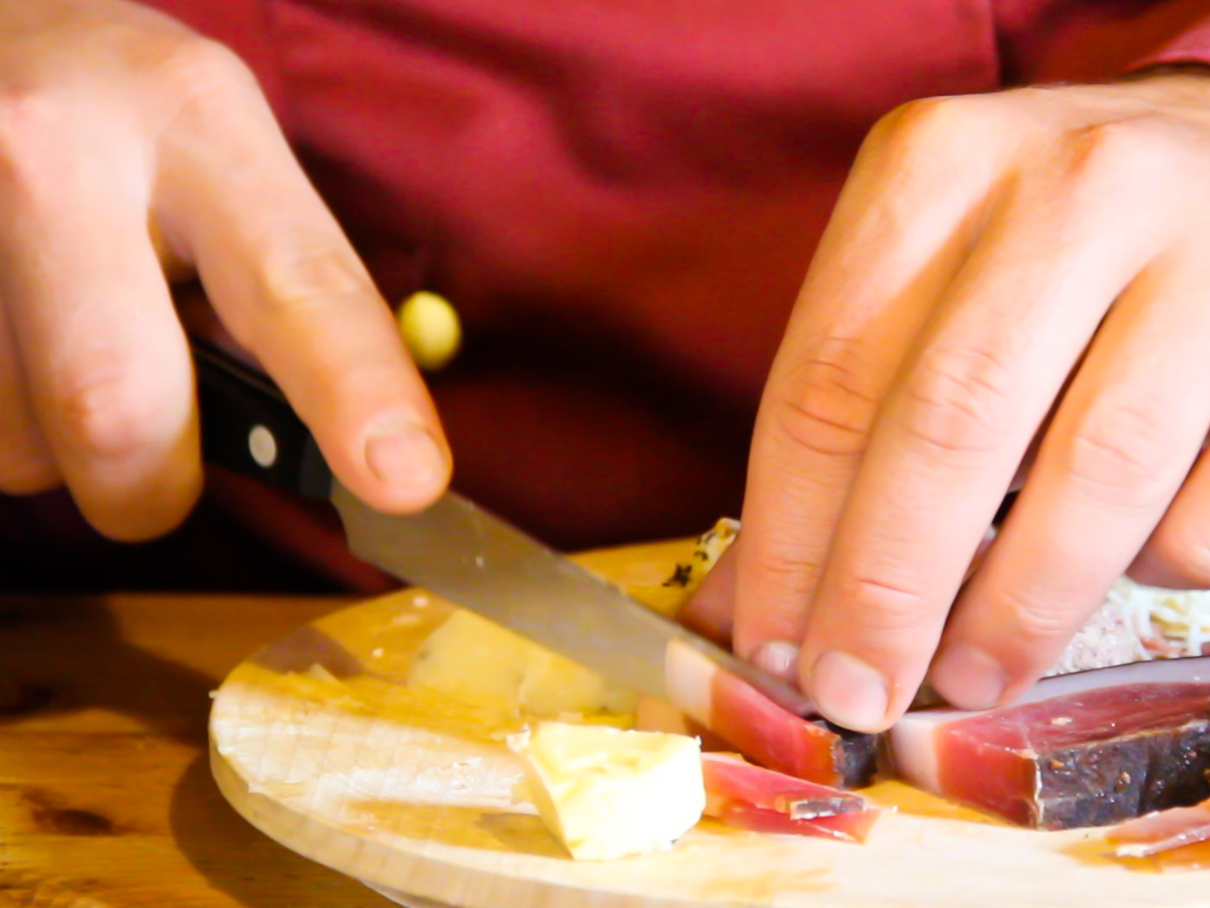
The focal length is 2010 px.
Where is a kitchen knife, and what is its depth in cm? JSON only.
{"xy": [454, 547], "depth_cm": 41.0}
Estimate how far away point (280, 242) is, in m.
0.40
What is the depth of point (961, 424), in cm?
35.5
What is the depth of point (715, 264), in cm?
52.1
